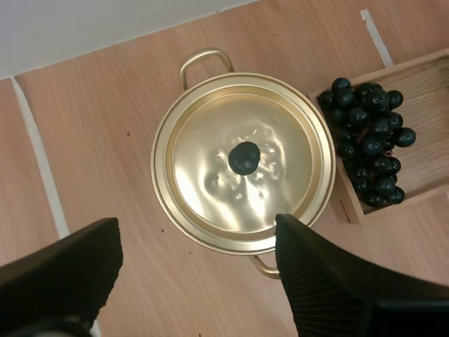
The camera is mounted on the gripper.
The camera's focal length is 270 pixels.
**Judging from the image, how far is the black knob at (245, 157) from the lid at (210, 176)?
(A) 3.2 inches
(B) 1.7 inches**
B

**Can you tell whether the black knob is broader than 2 inches?
(A) No
(B) Yes**
A

